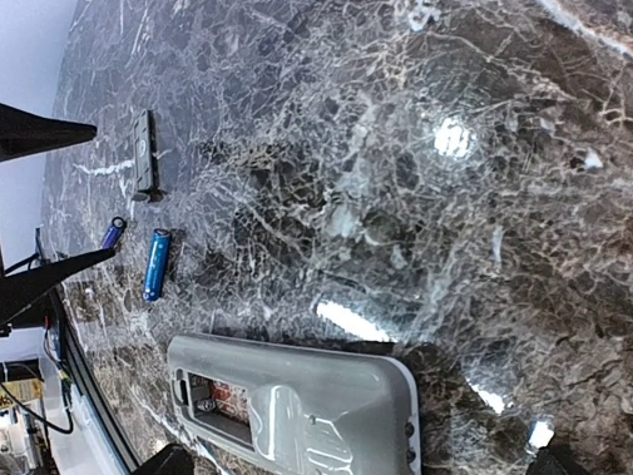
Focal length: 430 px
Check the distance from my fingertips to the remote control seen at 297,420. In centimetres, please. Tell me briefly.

Something like 3.4 cm.

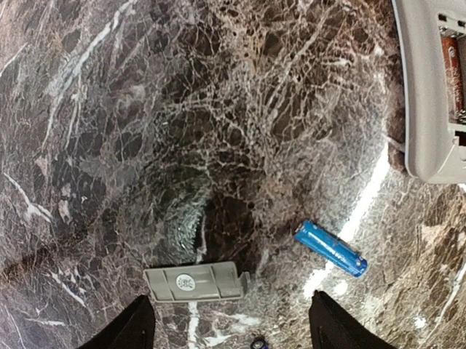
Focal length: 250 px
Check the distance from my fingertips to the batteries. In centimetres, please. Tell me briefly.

Something like 5.2 cm.

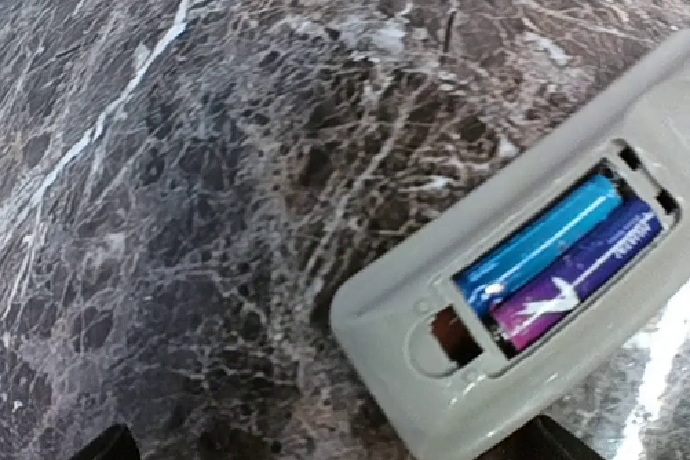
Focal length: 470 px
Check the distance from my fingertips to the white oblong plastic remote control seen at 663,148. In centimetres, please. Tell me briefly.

Something like 10.0 cm.

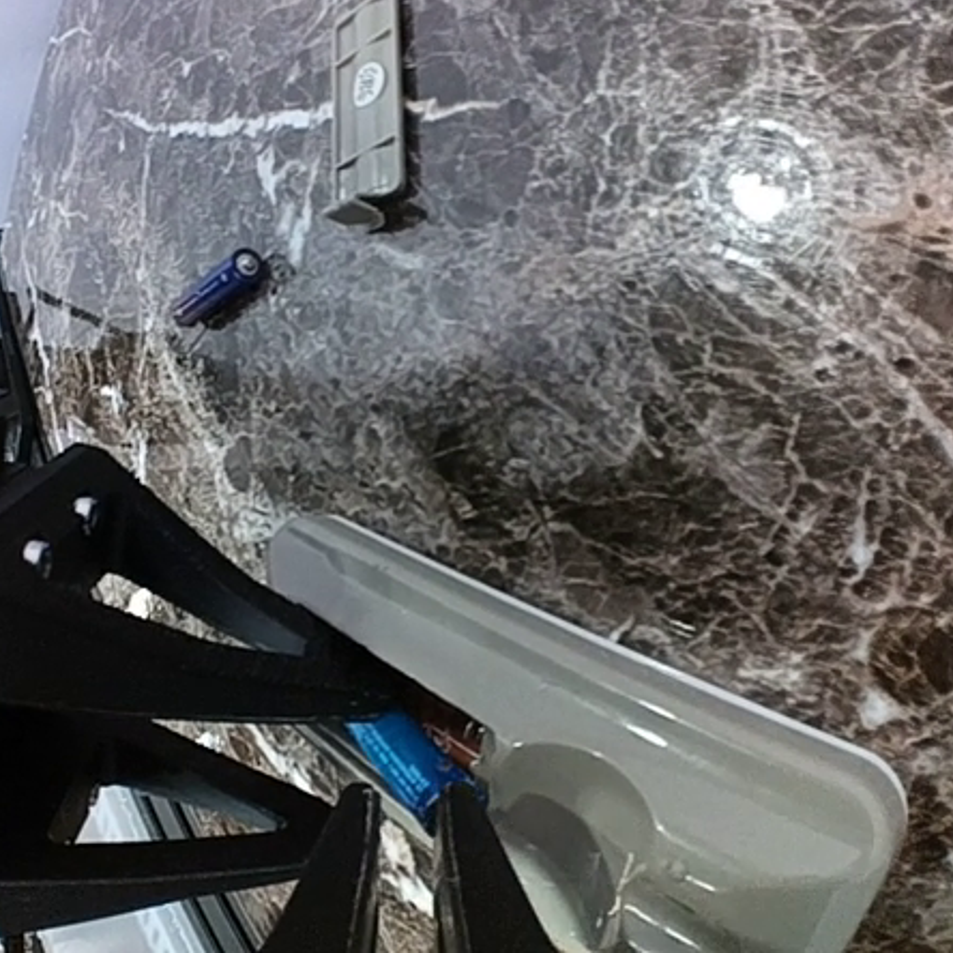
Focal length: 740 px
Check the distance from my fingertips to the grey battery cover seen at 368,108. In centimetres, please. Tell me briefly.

Something like 14.3 cm.

